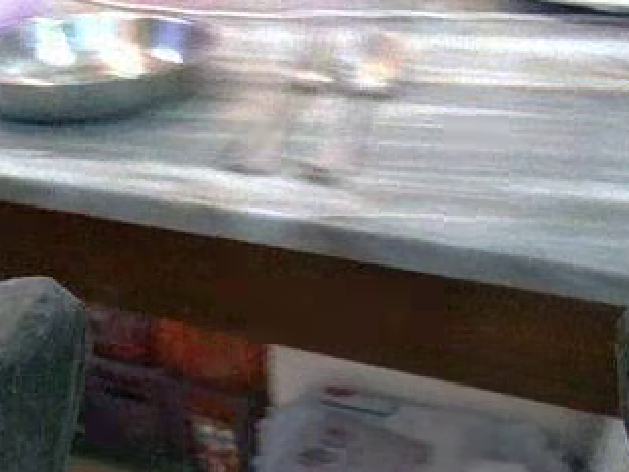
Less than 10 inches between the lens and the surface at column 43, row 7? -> no
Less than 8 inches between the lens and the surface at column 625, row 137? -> no
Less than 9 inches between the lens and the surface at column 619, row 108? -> no
